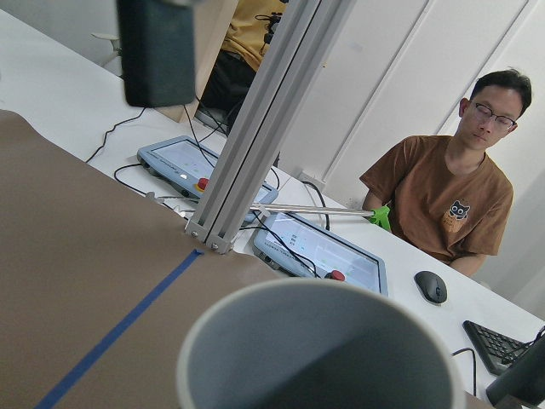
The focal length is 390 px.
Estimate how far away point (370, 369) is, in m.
0.157
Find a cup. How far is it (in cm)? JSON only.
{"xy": [286, 342], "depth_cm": 16.2}
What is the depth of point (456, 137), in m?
1.413
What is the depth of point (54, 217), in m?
0.464
